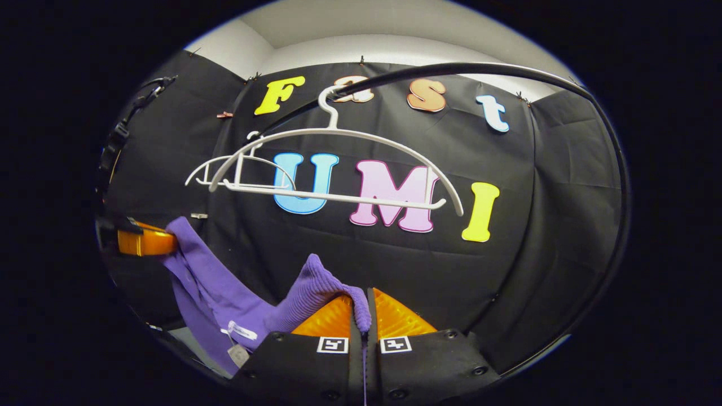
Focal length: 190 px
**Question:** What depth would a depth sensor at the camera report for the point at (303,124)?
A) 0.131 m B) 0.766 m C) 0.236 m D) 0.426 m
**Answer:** B

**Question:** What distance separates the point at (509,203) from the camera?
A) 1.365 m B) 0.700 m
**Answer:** B

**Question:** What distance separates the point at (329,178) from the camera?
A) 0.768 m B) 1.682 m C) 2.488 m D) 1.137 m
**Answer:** A

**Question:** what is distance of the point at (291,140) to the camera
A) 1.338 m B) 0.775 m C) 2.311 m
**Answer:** B

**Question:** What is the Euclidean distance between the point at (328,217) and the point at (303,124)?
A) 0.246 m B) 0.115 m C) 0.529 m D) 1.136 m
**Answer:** C

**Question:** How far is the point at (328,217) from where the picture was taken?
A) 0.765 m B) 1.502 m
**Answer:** A

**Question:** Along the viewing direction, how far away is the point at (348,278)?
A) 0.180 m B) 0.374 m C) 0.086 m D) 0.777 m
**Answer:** D

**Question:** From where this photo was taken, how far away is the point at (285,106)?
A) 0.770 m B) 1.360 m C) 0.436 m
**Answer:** A

